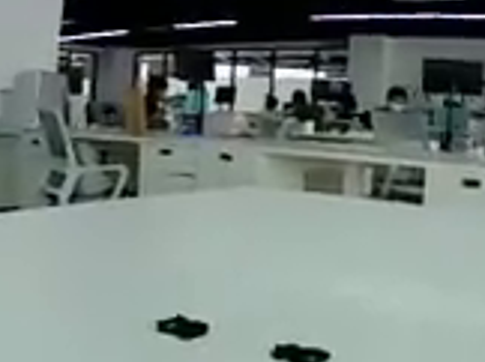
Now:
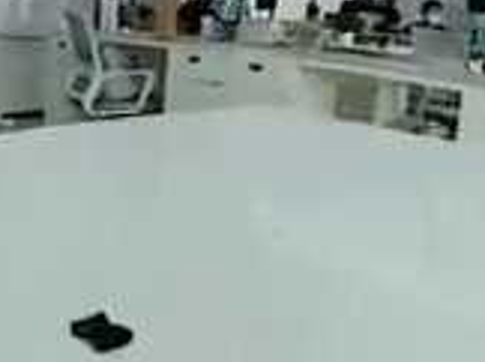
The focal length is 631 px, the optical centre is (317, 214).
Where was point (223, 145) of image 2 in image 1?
[225, 214]
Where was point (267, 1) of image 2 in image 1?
[226, 94]
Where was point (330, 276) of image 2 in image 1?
[347, 292]
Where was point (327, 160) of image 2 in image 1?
[320, 221]
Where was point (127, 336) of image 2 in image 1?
[205, 329]
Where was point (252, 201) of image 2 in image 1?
[268, 250]
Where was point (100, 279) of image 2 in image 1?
[165, 300]
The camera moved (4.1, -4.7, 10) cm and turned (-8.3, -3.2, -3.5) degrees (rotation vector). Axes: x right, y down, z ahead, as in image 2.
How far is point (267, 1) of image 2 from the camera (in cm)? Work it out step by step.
Same point in image 1: (226, 94)
Lens distortion: too large to triangulate
Depth ≈ 473.7 cm
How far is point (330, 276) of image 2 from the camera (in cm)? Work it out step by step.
Same point in image 1: (347, 292)
Lens distortion: small
With the camera's turn undone = (347, 292) rotated by (8.3, 3.2, 3.5) degrees = (380, 203)
Disparity in y = 203 - 276 = -73 px
Pixels from centre = 203 - 214 = -11 px
Depth = (focal length * move down - pixels from centre * move ahead) / disparity = (631 * (-4.7) - (-11) * 10) / (-73) = (-2965.7 - (-110)) / (-73) = -2855.7 / (-73) = 39.1 cm
